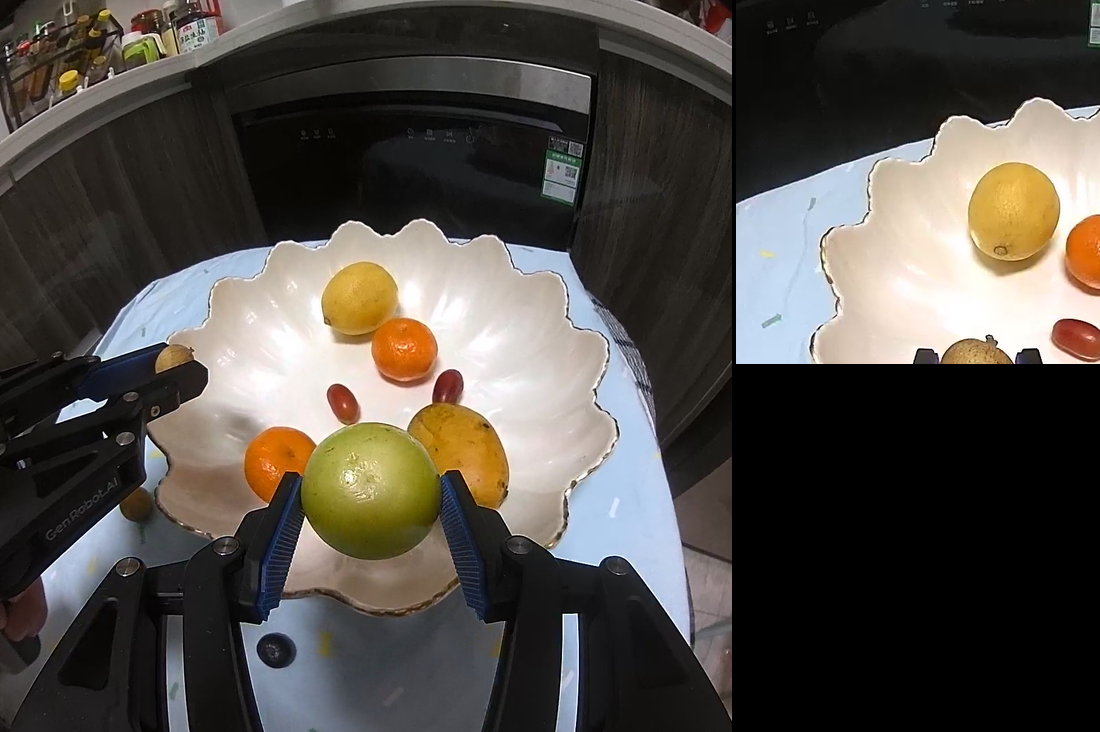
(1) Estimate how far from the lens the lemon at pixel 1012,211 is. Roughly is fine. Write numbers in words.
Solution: two hundred twenty-four millimetres
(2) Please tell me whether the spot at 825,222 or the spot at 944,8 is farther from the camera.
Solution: the spot at 944,8
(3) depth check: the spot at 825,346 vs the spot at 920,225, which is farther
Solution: the spot at 920,225
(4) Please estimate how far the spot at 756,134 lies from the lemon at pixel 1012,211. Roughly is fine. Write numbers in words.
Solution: four hundred fifty-five millimetres
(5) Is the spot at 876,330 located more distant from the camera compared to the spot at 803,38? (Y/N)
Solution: N
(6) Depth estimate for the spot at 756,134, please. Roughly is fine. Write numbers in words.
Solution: five hundred seventy millimetres
